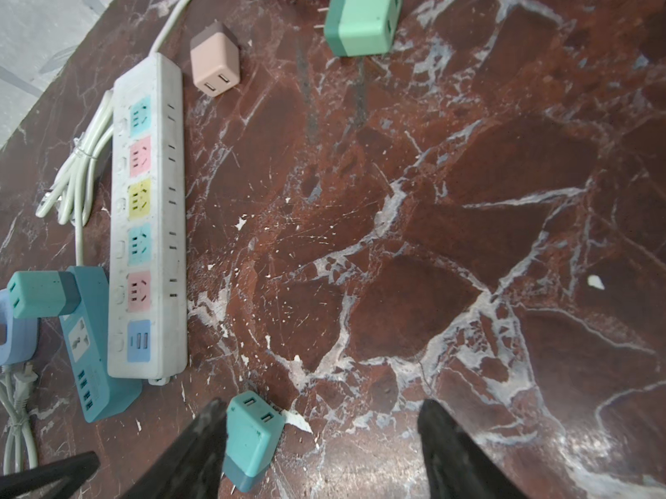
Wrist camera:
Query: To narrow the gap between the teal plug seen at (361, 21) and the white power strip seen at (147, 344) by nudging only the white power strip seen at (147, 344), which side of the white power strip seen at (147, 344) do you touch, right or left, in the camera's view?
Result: left
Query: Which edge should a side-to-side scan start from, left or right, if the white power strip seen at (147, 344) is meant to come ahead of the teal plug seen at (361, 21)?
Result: left
